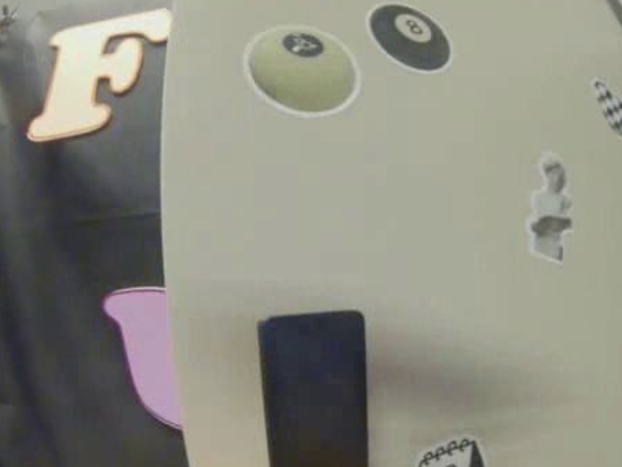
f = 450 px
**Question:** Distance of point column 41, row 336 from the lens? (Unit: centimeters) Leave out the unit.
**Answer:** 68.3

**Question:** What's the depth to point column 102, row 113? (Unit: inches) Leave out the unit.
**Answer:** 28.1

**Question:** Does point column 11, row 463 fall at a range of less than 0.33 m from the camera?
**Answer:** no

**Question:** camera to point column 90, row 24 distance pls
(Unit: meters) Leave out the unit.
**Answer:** 0.725

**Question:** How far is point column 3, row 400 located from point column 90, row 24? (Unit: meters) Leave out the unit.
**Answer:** 0.836

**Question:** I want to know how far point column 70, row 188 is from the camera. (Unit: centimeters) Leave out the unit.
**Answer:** 71.3

